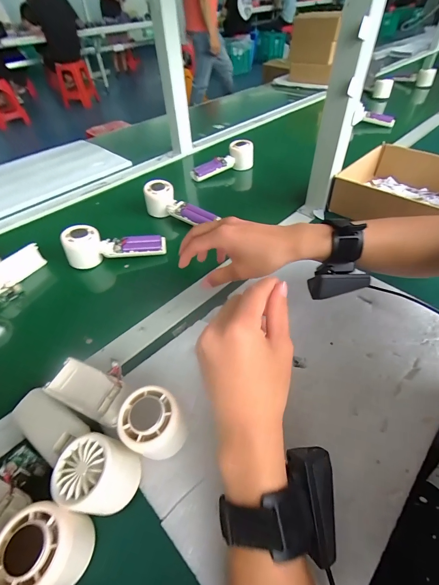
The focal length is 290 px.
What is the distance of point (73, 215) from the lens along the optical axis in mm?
646

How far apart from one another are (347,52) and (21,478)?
0.647 m

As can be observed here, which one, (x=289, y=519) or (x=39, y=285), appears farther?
(x=39, y=285)

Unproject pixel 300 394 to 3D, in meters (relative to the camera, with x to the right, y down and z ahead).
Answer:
(0.091, 0.116, 0.324)

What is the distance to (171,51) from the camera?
64.7cm

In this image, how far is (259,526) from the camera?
0.180 m

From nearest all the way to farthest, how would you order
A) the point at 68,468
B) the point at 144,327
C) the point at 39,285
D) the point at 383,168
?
the point at 68,468
the point at 144,327
the point at 39,285
the point at 383,168

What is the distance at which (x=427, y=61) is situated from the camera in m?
1.725

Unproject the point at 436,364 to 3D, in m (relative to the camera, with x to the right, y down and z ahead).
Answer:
(0.255, 0.084, 0.338)

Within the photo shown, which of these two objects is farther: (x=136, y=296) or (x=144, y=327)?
(x=136, y=296)

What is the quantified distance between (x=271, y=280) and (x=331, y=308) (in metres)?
0.198

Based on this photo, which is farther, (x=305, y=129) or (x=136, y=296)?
(x=305, y=129)

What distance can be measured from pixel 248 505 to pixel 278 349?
0.102m

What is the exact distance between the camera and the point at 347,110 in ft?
1.505

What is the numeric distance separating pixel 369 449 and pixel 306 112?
1182 millimetres

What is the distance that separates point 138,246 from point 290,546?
44.6cm

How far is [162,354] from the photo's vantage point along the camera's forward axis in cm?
36.3

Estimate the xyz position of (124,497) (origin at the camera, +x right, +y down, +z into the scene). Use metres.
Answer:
(-0.084, 0.182, 0.255)

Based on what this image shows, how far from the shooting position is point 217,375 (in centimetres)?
20.8

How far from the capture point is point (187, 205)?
0.565 m

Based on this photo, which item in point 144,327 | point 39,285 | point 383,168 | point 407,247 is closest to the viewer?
point 407,247

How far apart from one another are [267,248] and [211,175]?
0.458 m

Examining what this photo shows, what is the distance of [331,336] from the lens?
37.3cm
